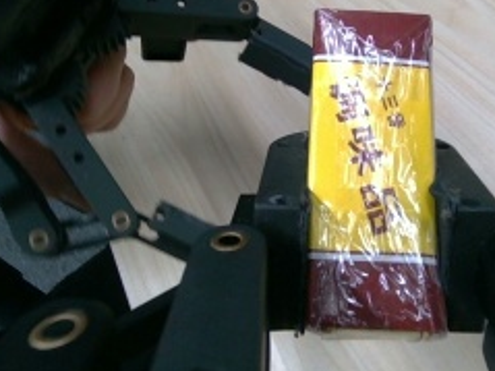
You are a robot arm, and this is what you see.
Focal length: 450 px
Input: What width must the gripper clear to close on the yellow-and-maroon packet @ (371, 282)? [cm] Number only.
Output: 2.3
